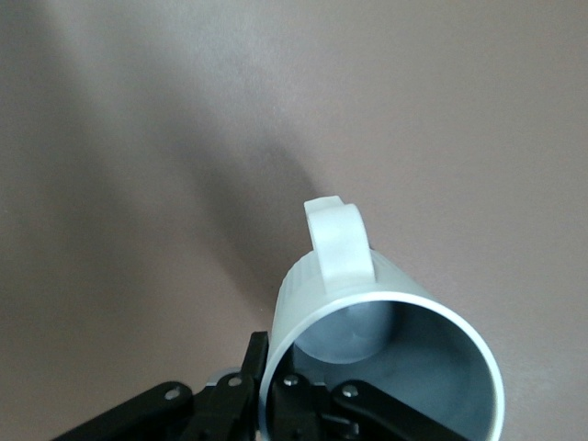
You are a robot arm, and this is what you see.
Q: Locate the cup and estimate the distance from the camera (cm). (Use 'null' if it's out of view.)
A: (386,355), 19.2 cm
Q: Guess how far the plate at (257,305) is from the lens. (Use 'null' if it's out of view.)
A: null
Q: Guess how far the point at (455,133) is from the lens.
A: 23.8 cm
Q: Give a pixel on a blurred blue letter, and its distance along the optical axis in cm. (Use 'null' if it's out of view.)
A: null
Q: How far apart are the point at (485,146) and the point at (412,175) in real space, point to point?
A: 5.2 cm
